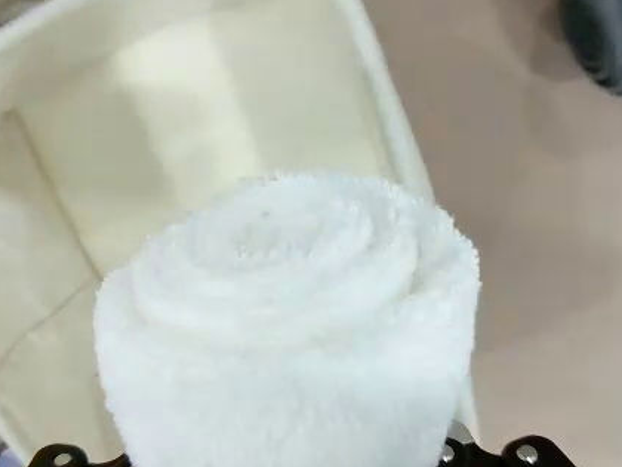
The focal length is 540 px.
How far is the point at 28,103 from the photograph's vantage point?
284 mm

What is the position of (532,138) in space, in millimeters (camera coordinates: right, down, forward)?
(128, -55, 290)

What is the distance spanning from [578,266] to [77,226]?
324 millimetres

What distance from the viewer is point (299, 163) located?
11.86 inches

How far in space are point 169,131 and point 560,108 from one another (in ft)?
0.736

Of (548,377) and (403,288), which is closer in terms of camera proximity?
(403,288)

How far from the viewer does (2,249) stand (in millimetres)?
254

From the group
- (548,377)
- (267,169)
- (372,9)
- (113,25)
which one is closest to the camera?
(113,25)

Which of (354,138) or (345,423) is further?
(354,138)

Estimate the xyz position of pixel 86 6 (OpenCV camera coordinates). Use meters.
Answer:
(-0.076, -0.078, 0.161)

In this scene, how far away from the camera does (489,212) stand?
1.018 ft

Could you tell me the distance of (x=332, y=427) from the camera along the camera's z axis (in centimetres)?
7.8

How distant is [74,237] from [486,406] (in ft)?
1.028

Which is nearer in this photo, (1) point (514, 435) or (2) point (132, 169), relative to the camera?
(2) point (132, 169)

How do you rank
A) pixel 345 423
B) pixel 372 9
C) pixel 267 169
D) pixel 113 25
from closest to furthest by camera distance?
1. pixel 345 423
2. pixel 113 25
3. pixel 372 9
4. pixel 267 169

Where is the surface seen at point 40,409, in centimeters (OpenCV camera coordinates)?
(-14.6, 9.5, 25.5)

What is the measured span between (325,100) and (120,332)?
0.222 m

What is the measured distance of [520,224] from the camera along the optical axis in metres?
0.312

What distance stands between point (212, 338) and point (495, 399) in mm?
343

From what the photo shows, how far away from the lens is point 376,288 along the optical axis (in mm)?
84

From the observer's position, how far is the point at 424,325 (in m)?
0.082

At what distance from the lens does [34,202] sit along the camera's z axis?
0.929 ft

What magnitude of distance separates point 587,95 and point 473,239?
0.366 ft
